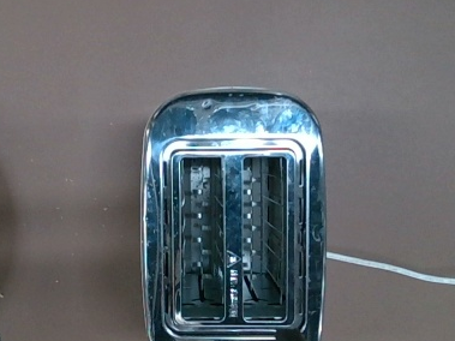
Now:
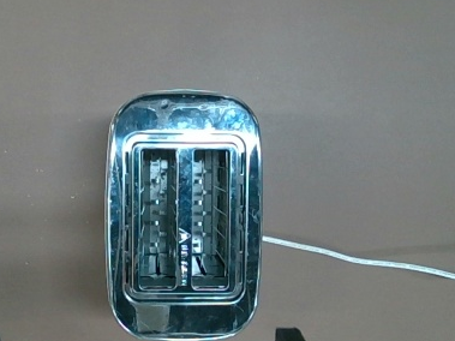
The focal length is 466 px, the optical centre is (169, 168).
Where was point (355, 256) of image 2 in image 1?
[428, 273]
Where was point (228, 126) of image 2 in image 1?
[284, 129]
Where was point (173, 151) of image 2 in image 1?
[218, 159]
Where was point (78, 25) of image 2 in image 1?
[108, 19]
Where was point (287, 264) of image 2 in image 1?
[347, 283]
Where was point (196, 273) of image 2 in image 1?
[246, 299]
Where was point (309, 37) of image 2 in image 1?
[369, 23]
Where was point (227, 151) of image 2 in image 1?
[282, 159]
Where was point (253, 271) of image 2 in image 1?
[316, 301]
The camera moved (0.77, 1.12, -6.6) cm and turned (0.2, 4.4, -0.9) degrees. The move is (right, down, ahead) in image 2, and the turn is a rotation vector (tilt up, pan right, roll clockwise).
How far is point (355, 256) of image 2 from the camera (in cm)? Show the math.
Match in image 1: (428, 273)
Lens distortion: small
Without the rotation = (428, 273) rotated by (-0.2, -4.4, 0.9) degrees = (382, 274)
Disparity in x = 382 − 355 = 27 px
Pixels from centre = 382 − 169 = 213 px
Depth = (focal length × move right − pixels from centre × move ahead) / disparity = (466 × 0.77 − 213 × (-6.6)) / 27 = (358.82 − (-1405.8)) / 27 = 1764.62 / 27 = 65.4 cm
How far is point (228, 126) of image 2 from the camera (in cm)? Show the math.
Match in image 1: (284, 129)
Lens distortion: small
Without the rotation = (284, 129) rotated by (-0.2, -4.4, 0.9) degrees = (247, 133)
Disparity in x = 247 − 228 = 19 px
Pixels from centre = 247 − 169 = 78 px
Depth = (focal length × move right − pixels from centre × move ahead) / disparity = (466 × 0.77 − 78 × (-6.6)) / 19 = (358.82 − (-514.8)) / 19 = 873.62 / 19 = 46.0 cm
